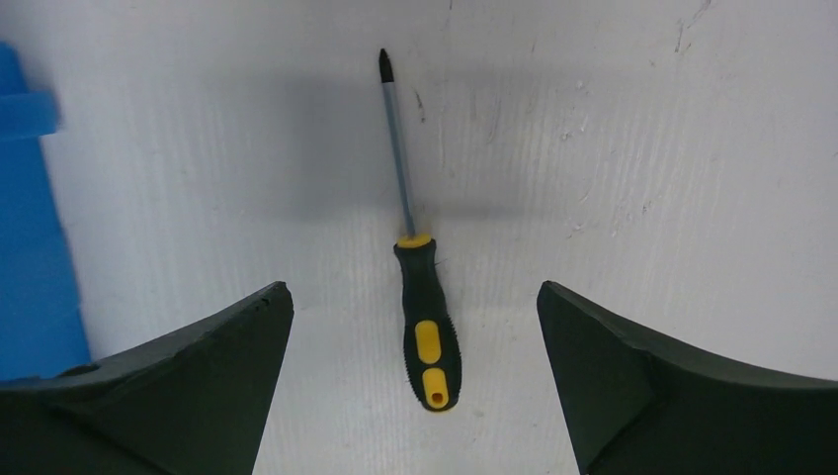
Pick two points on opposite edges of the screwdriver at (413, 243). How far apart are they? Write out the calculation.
Physical span ≈ 15.3 cm
Endpoints: (381, 51), (441, 411)
Span in pixels = √((441 - 381)² + (411 - 51)²) = 365 px
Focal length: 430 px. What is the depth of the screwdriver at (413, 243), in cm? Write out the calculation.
Distance = focal length · physical span / span in pixels = 430 · 15.3 / 365 = 18.0 cm
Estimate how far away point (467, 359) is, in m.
0.213
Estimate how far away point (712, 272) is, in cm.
19.8
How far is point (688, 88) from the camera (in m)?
0.170
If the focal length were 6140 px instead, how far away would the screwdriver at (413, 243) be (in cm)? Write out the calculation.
Distance = focal length · physical span / span in pixels = 6140 · 15.3 / 365 = 257.4 cm
